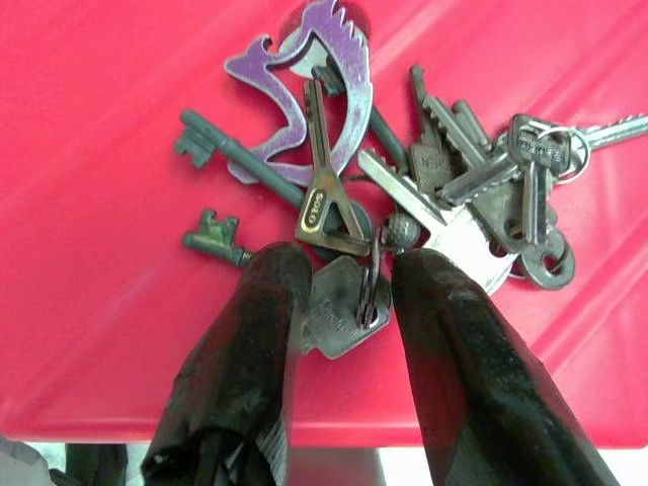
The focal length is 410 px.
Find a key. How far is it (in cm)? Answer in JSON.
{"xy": [331, 331], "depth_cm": 10.7}
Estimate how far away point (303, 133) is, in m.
0.12
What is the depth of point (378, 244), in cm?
11.4
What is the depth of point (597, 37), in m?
0.13
